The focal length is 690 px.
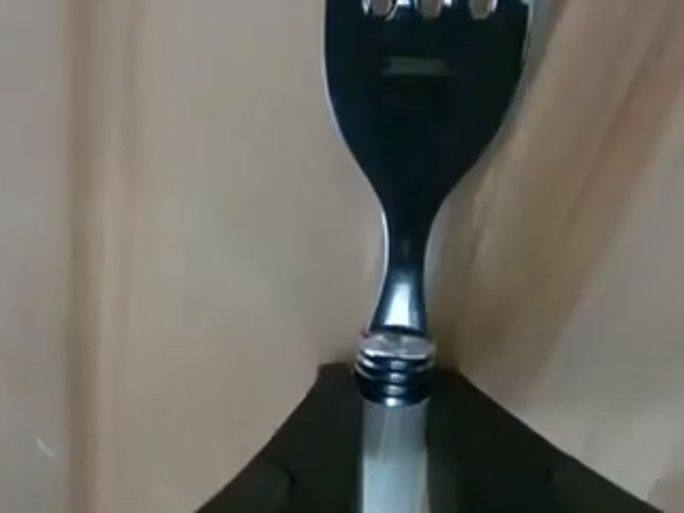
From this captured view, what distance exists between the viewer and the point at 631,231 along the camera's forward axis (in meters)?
0.10

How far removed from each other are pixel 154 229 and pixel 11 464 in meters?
0.06

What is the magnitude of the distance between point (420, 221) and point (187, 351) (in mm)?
44

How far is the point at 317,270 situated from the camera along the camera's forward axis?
10.1 cm

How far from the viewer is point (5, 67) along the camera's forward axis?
3.44 inches

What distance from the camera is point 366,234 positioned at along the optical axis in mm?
97

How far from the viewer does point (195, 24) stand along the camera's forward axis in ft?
0.28

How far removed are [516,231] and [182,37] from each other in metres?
0.05

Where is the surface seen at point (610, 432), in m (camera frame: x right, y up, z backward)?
(0.044, -0.029, -0.114)

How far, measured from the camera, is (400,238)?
0.303ft

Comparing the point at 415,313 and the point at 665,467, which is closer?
the point at 415,313

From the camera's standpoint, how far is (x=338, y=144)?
0.298ft

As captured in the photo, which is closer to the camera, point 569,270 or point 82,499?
point 569,270

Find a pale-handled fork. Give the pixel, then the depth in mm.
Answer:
(413, 122), 85 mm

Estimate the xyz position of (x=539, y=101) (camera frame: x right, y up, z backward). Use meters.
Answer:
(0.025, 0.019, -0.087)

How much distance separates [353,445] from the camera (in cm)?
7.7

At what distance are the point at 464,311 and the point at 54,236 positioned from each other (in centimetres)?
6.1
